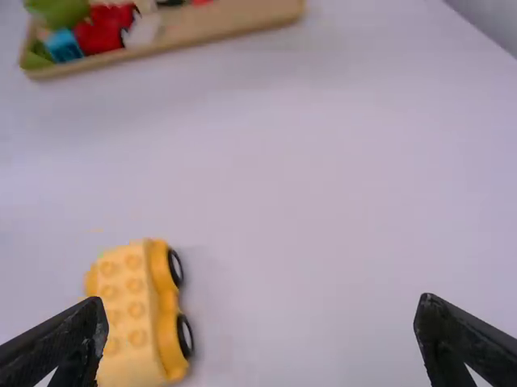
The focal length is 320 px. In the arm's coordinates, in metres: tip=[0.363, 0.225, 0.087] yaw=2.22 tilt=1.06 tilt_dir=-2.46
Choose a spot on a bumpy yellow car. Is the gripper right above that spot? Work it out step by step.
Bumpy yellow car: pixel (137, 277)
Going straight down, the gripper lands at: (276, 365)
Offset right in the picture ≈ -0.085 m
Offset up in the picture ≈ 0.045 m
Picture right, in the arm's axes = (cos(yaw), sin(yaw)) = (cos(2.22), sin(2.22)) = (-0.605, 0.797)
Picture up, in the arm's axes = (-sin(yaw), cos(yaw)) = (-0.797, -0.605)
Move = offset right · picture right + offset up · picture up = -0.085 · (-0.605, 0.797) + 0.045 · (-0.797, -0.605) = (0.016, -0.095) m
Goal = tip + move = (0.363, 0.225) + (0.016, -0.095) = (0.379, 0.130) m
Length of the move = √(0.016² + (-0.095)²) = 0.096 m
Lined up (within 0.02 m)? 0.096 ≥ 0.02, so no
